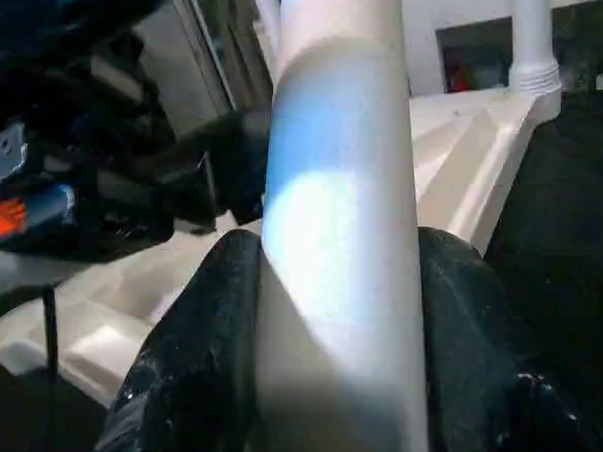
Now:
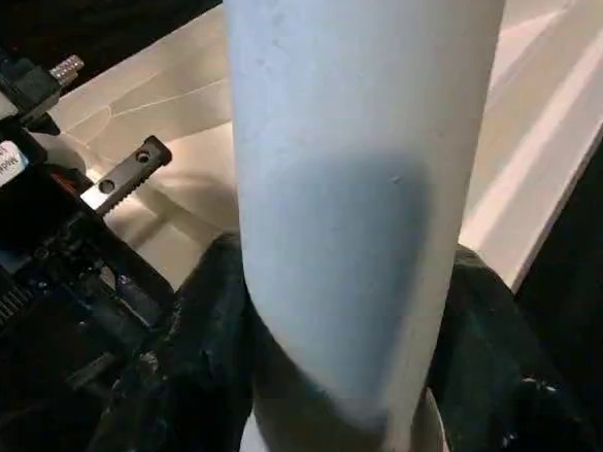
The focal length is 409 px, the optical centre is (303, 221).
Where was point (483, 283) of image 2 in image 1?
on the gripper
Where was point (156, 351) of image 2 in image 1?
on the gripper
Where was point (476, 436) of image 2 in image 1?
on the gripper
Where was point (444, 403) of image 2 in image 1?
on the gripper
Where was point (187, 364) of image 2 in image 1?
on the gripper
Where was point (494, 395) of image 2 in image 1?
on the gripper
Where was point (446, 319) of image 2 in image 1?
on the gripper
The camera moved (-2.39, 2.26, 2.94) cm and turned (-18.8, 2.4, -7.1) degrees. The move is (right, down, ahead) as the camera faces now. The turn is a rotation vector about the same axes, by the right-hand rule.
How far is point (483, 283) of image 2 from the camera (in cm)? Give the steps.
Match in image 1: it moves with the camera, so can't triangulate
Depth ≈ 8.0 cm
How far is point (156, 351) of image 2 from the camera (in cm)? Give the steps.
Match in image 1: it moves with the camera, so can't triangulate
Depth ≈ 6.4 cm
